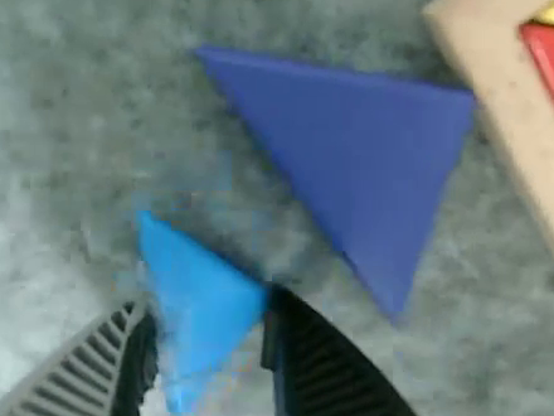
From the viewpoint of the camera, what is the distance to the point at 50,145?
102mm

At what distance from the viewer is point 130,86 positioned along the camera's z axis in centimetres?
10.0

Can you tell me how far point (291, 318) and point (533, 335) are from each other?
57 millimetres

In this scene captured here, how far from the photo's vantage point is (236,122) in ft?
0.343

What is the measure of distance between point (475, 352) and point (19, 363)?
0.101 meters

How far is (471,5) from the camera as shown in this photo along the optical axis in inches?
3.70

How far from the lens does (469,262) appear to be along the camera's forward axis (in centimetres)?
12.2

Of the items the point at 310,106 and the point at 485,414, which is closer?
the point at 310,106

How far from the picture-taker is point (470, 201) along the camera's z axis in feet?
0.380

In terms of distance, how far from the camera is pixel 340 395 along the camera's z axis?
9.4 cm

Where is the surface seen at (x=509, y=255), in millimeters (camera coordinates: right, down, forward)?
(47, 10, 122)

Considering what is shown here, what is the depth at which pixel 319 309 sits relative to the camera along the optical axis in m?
0.124

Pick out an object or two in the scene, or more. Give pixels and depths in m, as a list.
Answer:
- light blue triangle (195,299): 0.111 m
- dark blue triangle (358,160): 0.104 m

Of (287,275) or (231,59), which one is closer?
(231,59)

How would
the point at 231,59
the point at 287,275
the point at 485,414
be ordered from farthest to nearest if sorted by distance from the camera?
1. the point at 485,414
2. the point at 287,275
3. the point at 231,59

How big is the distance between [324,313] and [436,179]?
38mm

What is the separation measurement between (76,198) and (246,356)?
0.050 meters

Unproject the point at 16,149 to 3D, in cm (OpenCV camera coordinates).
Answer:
(-4.8, -1.1, 10.2)
